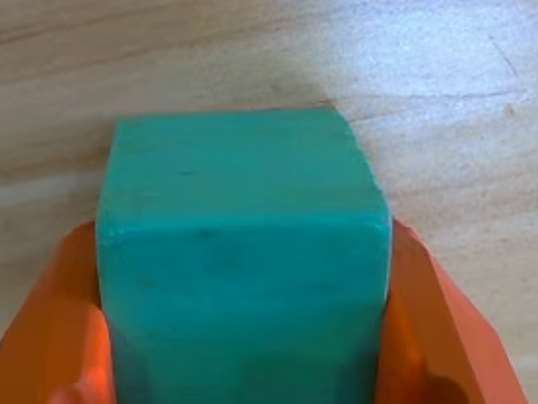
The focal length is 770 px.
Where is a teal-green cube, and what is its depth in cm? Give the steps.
Pixel: (241, 220)
Opposite edges: (101, 280), (390, 268)
Apparent size = √((390 − 101)² + (280 − 268)²) = 289 px
True size ≈ 4.0 cm
Distance = focal length × true size ÷ apparent size = 770 × 4.0 ÷ 289 = 10.7 cm
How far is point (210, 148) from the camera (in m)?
0.121
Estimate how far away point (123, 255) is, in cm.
10.4
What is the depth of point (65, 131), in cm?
14.0
